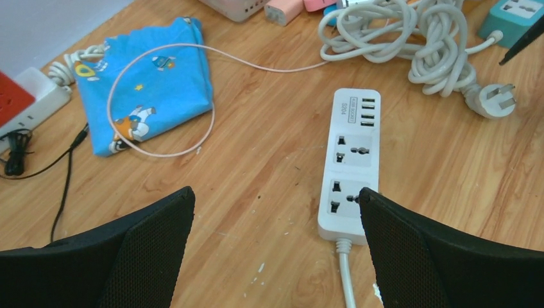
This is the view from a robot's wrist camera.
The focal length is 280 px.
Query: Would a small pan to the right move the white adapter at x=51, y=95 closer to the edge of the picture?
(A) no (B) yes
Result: B
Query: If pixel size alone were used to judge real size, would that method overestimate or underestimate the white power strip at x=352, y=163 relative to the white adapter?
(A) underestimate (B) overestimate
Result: B
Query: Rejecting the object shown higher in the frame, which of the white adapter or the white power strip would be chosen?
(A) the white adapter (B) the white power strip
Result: B
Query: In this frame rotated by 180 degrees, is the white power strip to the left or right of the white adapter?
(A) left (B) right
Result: A
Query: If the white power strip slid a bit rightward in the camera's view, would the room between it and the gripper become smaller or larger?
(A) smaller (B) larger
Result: B
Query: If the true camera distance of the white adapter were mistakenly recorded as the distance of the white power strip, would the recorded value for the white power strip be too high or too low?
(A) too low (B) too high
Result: B
